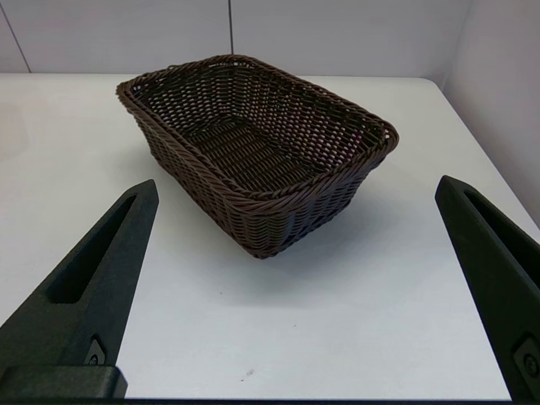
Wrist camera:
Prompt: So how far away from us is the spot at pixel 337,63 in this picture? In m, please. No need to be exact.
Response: Maybe 0.65 m.

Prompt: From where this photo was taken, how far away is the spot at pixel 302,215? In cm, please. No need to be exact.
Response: Approximately 31 cm.

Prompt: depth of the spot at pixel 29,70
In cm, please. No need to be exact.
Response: Roughly 68 cm.

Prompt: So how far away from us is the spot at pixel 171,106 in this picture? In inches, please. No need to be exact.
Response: 18 in or so.

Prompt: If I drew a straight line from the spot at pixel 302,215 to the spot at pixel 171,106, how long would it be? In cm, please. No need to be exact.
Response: It comes to 25 cm.

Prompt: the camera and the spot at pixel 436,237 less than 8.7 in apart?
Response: No.

